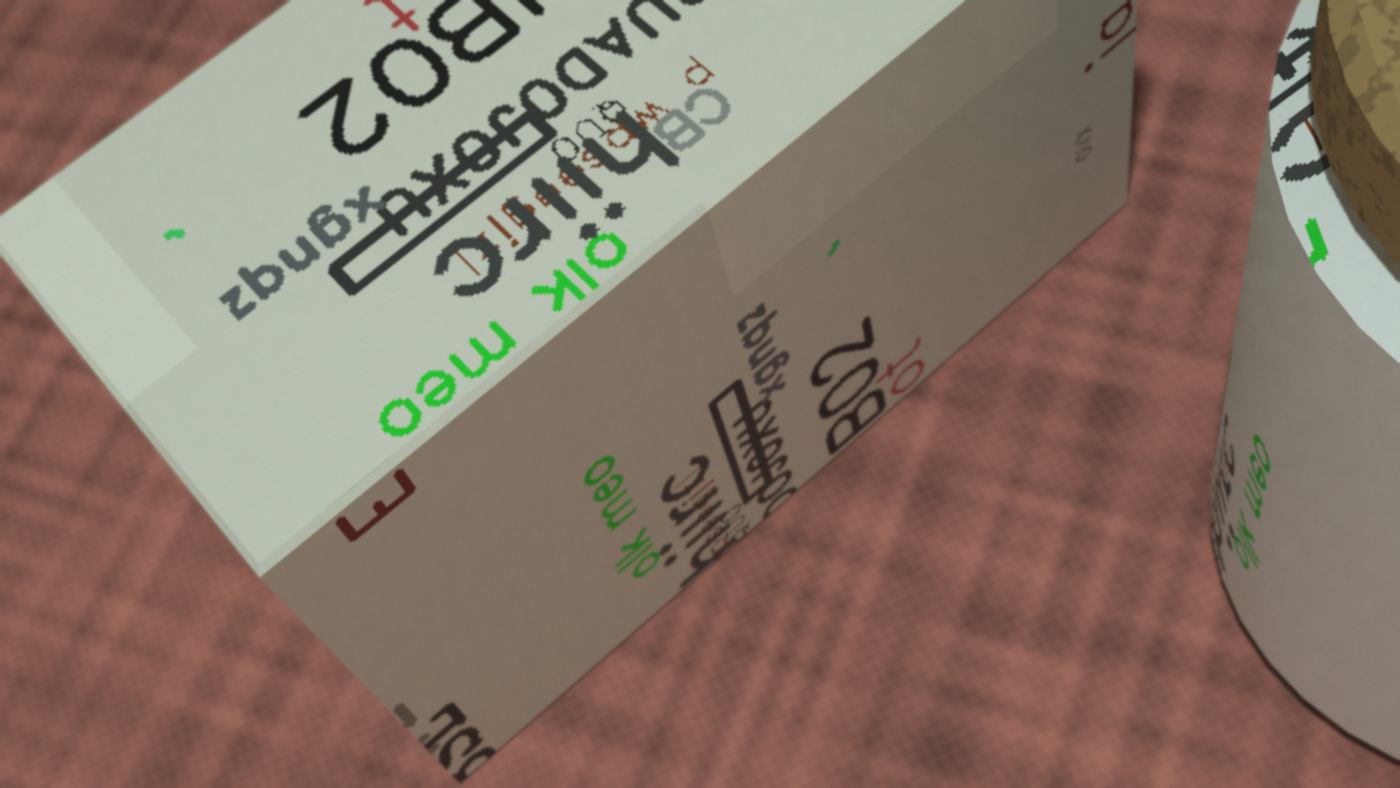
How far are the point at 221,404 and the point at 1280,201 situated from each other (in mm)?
107

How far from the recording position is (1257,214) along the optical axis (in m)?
0.178

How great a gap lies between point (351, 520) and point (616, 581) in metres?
0.056

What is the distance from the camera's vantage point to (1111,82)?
0.781ft

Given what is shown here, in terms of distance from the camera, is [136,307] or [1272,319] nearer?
[1272,319]

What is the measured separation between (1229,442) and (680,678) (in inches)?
3.10

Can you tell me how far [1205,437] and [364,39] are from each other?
0.401ft

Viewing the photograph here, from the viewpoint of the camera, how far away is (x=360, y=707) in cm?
25.0

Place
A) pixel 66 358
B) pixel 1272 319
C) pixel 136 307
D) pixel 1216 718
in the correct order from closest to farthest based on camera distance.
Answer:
pixel 1272 319 → pixel 136 307 → pixel 1216 718 → pixel 66 358

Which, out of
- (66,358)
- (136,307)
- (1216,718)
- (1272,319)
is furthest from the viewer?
(66,358)

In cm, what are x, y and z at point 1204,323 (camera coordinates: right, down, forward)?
(7.0, -1.0, 25.6)

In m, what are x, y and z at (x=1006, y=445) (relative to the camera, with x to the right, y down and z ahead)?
(0.042, 0.007, 0.252)

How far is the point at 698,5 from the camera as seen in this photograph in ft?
0.677

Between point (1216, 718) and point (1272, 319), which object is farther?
point (1216, 718)

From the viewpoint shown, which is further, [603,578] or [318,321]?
[603,578]

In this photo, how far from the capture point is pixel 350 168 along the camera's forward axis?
0.204m

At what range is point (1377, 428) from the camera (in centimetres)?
16.4

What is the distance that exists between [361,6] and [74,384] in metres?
0.100

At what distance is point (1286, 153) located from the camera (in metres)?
0.164

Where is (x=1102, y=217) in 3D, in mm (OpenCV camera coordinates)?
(58, -25, 264)

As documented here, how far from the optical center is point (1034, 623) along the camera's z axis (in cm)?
23.9

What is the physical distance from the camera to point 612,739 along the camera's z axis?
242 mm

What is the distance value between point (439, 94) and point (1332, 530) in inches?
4.21
